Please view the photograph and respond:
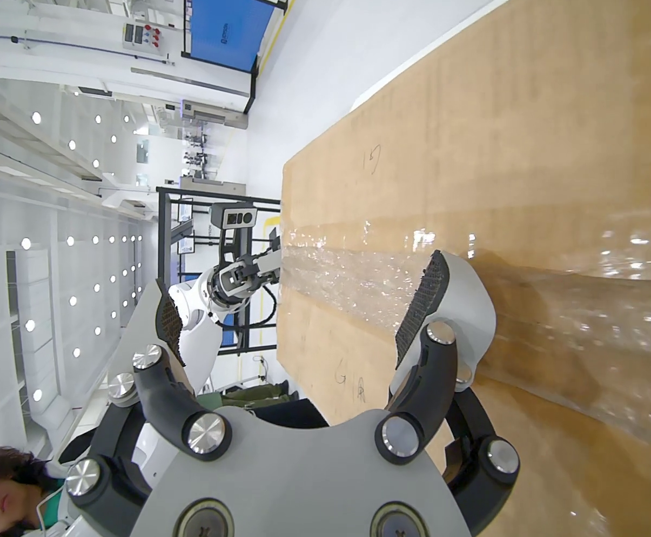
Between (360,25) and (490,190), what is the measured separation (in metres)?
2.022

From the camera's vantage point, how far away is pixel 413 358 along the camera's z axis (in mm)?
80

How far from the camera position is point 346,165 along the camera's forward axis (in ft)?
0.587

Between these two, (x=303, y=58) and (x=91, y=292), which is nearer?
(x=303, y=58)

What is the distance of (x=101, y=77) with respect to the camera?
2813mm

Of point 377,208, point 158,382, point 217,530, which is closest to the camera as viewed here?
point 217,530

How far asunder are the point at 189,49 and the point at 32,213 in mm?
3215

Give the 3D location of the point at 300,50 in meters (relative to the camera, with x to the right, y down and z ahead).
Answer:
(-0.249, -2.031, 2.246)

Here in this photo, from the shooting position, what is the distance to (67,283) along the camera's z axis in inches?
157.15

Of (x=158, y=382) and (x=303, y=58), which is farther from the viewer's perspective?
(x=303, y=58)

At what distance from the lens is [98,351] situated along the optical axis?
467.3 centimetres

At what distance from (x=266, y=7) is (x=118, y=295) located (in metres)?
5.493

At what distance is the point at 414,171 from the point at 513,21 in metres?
0.067

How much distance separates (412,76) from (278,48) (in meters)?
3.637

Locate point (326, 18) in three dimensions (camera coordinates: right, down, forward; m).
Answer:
(0.000, -1.946, 1.834)

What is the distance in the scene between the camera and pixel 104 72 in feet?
9.215

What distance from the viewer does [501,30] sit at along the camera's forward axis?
87mm

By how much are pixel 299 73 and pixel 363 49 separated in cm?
103.4

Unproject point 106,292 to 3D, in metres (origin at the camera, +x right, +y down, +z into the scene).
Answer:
(-4.337, 0.489, 4.849)

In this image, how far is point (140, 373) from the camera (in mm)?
72

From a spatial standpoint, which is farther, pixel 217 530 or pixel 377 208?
pixel 377 208

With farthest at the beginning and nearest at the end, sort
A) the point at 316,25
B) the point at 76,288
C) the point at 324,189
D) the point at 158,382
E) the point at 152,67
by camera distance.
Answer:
the point at 76,288 > the point at 152,67 > the point at 316,25 > the point at 324,189 > the point at 158,382

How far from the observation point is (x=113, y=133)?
4.059m
